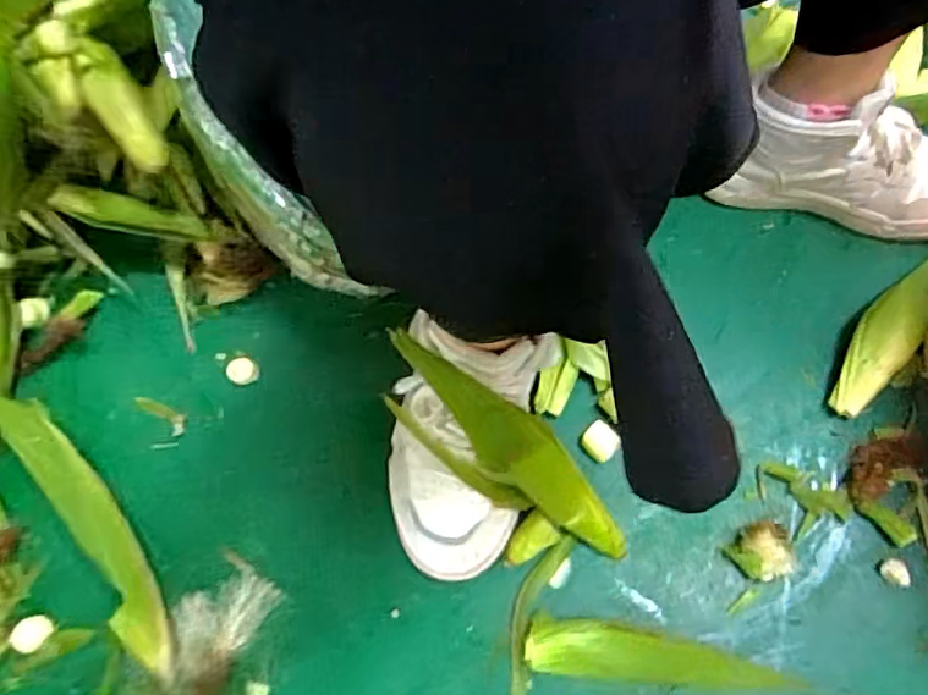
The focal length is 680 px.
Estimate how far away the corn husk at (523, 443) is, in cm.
47.8
